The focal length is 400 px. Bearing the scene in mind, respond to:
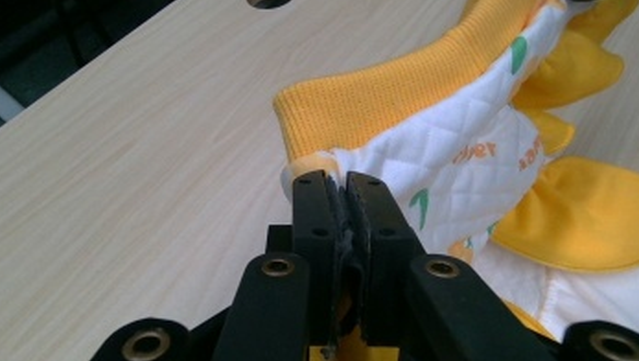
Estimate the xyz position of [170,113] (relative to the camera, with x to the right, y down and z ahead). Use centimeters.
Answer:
(-12.0, -5.4, 31.7)

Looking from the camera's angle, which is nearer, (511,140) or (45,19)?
(511,140)

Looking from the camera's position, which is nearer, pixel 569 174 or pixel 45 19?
pixel 569 174

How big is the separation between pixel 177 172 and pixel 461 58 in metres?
0.220

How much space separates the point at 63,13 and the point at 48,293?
1339mm

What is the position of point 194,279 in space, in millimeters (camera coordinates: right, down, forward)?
(-76, 59, 237)

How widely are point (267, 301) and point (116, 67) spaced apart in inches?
14.29

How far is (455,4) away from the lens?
14.58 inches

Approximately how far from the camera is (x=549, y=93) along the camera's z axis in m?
0.180

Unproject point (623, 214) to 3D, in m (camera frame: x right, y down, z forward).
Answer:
(0.175, 0.020, 0.236)

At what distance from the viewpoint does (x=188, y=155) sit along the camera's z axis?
11.44 inches

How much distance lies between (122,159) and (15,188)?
0.265 feet

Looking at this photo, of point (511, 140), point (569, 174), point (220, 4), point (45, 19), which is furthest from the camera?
point (45, 19)

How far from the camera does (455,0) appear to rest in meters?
0.374

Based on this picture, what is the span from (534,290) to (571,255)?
0.028 metres

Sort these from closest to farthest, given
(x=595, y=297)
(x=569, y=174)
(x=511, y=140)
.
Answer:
1. (x=511, y=140)
2. (x=595, y=297)
3. (x=569, y=174)

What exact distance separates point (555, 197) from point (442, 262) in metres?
0.207

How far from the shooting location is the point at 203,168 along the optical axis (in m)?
0.283

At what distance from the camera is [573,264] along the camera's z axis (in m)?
0.220

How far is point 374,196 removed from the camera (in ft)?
0.303

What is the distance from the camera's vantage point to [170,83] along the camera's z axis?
33.7 cm

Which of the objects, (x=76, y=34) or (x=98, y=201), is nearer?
(x=98, y=201)

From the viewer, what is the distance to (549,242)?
0.228m
